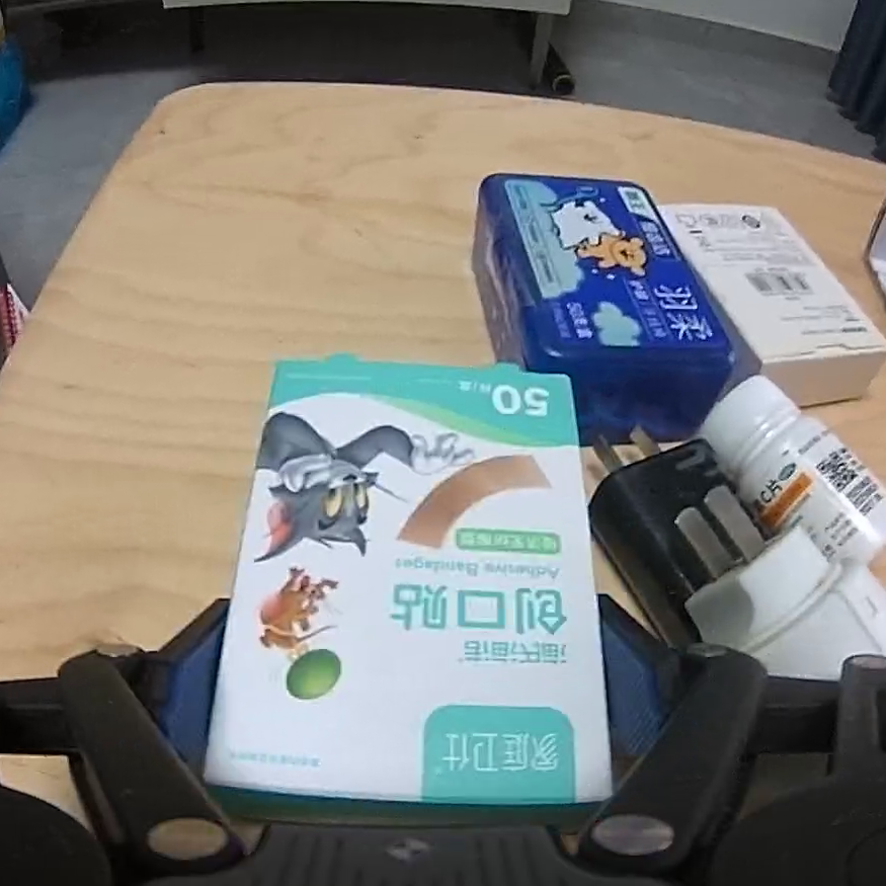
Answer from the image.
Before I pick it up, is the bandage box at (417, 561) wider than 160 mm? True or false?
false

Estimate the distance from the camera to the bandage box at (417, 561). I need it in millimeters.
139

